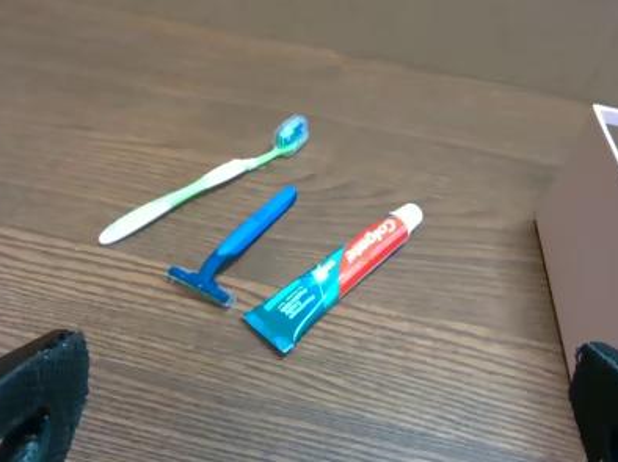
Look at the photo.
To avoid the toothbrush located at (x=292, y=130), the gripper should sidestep right.
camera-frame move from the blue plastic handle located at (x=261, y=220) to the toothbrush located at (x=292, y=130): 0.015 meters right, 0.067 meters up and 0.082 meters forward
